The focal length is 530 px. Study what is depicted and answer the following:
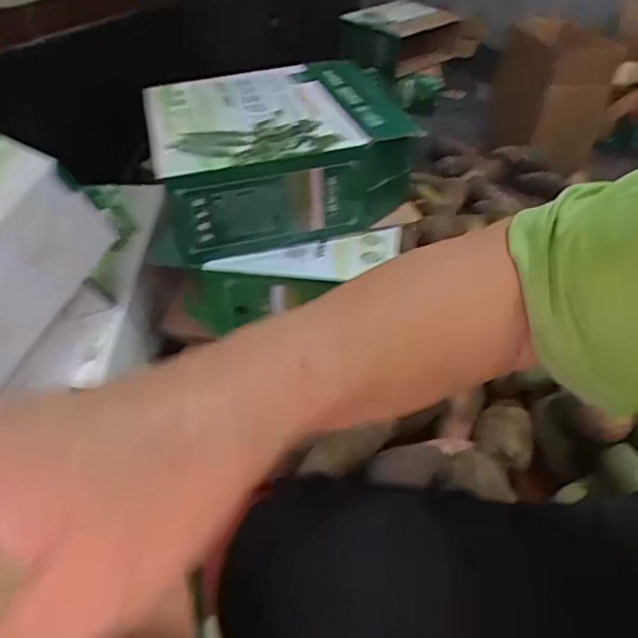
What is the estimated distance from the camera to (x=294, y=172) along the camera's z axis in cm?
68.6

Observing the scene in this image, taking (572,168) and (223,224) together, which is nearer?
(223,224)

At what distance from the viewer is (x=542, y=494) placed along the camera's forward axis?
2.539 ft

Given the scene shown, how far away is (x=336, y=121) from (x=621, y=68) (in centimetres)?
120.0

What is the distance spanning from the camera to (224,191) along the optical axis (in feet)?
2.24

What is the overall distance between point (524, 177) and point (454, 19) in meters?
0.78

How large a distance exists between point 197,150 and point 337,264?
245 millimetres

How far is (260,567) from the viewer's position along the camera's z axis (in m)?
0.26

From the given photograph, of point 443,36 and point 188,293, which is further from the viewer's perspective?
point 443,36

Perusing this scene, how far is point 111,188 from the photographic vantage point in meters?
0.87

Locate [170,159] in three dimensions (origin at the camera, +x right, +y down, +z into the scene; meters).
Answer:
(-0.197, -0.210, 0.695)

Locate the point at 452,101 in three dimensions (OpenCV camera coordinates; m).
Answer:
(0.520, -0.849, 2.056)

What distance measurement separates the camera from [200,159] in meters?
0.68

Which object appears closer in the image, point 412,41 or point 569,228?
point 569,228

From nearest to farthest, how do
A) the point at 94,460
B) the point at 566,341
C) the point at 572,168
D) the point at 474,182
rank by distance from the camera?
the point at 94,460, the point at 566,341, the point at 474,182, the point at 572,168

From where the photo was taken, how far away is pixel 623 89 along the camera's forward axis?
1.48 metres

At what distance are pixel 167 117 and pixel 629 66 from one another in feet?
4.52

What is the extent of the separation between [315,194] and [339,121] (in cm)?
11.3

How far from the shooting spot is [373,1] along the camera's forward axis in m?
1.98

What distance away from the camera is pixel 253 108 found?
0.80 metres

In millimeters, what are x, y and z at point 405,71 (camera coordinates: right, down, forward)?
(335, -957, 2031)

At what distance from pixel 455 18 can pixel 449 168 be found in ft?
2.75

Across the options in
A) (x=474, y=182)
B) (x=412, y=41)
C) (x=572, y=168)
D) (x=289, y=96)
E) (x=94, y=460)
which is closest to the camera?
(x=94, y=460)
